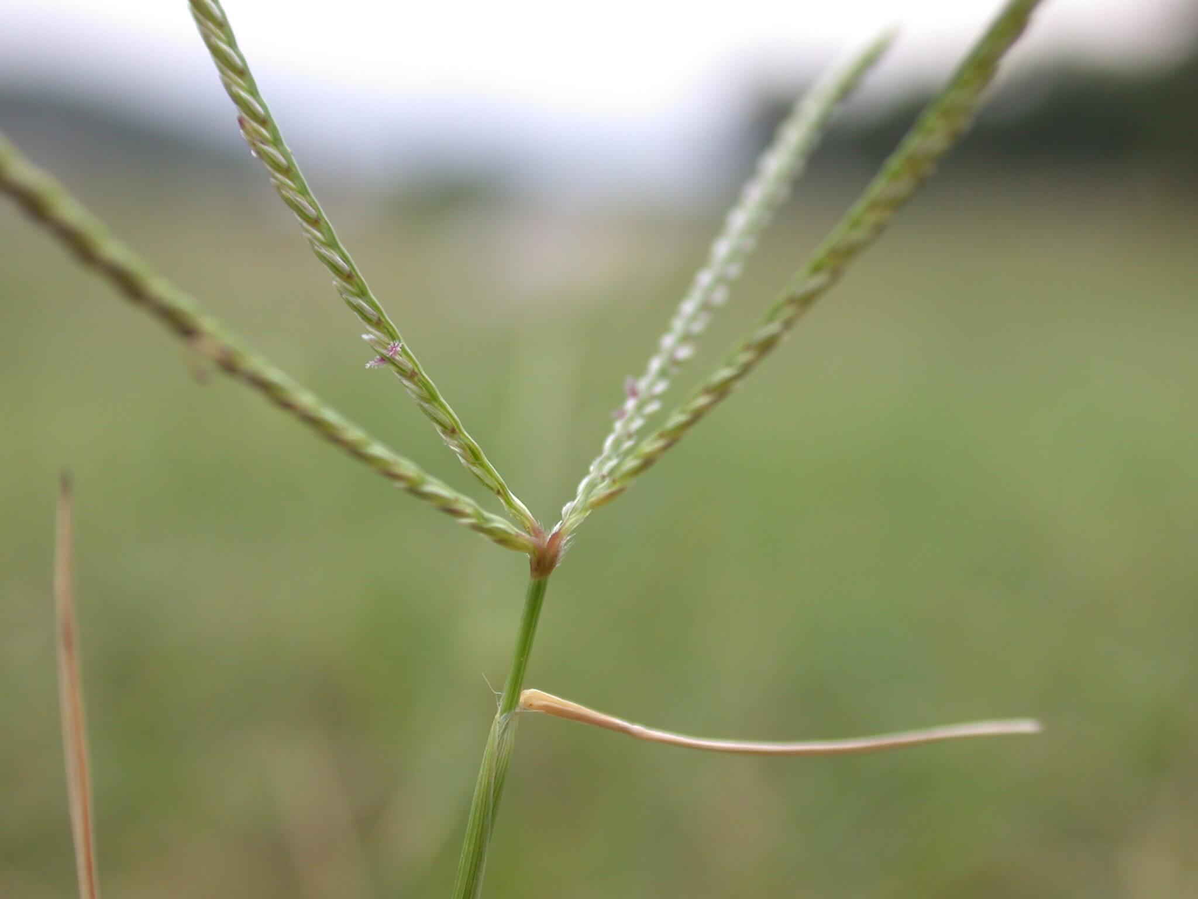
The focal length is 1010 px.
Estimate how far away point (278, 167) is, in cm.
4.4
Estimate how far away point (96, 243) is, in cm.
3.6
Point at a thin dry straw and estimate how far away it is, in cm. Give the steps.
Position in the image: (771, 747)
Opposite edges: (520, 707), (1038, 733)
Size in the image = √((1038 − 520)² + (733 − 707)²) = 519 px
True size ≈ 2.8 cm
Depth = focal length × true size ÷ size in the image = 1010 × 2.8 ÷ 519 = 5.4 cm
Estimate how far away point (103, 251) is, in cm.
3.7
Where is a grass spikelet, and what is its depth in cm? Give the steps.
Position in the image: (725, 261)
Opposite edges: (563, 528), (890, 31)
Size in the image = √((890 − 563)² + (528 − 31)²) = 595 px
True size ≈ 3.5 cm
Depth = focal length × true size ÷ size in the image = 1010 × 3.5 ÷ 595 = 5.9 cm
